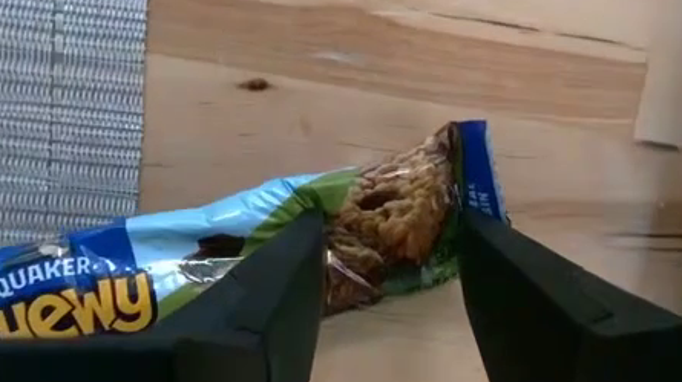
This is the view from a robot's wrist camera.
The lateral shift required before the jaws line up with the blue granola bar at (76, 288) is 6.5 cm to the left.
